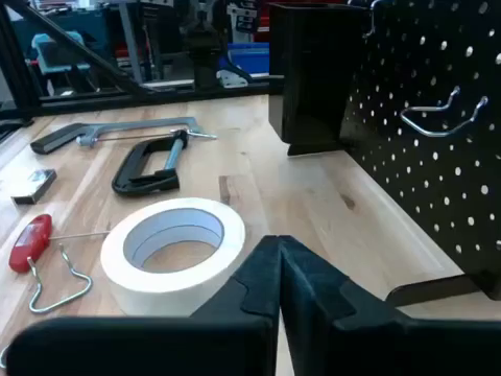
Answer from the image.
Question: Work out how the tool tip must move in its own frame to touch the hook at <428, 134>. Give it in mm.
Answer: Right 137 mm, up 2 mm, forward 174 mm

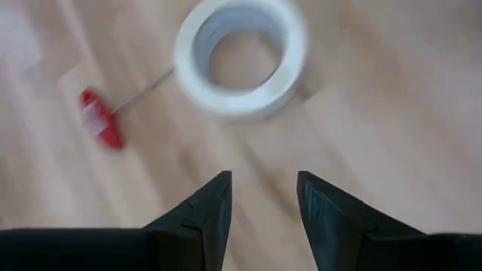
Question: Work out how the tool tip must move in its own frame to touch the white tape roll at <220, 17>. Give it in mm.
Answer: Left 30 mm, up 80 mm, forward 148 mm

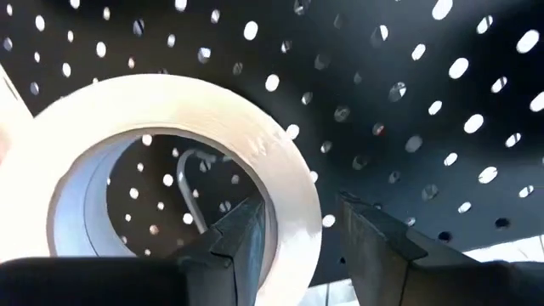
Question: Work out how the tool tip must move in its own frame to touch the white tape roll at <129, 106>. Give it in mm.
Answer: Left 61 mm, up 37 mm, forward 0 mm

